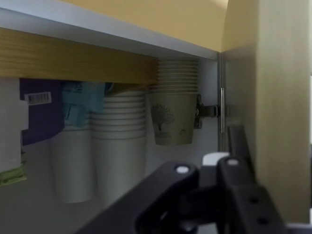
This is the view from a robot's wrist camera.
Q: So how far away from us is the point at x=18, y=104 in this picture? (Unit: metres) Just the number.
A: 0.298
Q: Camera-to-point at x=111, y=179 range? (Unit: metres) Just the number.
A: 0.528
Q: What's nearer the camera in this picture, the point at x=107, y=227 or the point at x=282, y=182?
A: point at x=107, y=227
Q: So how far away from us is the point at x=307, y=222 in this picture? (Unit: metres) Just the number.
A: 0.118
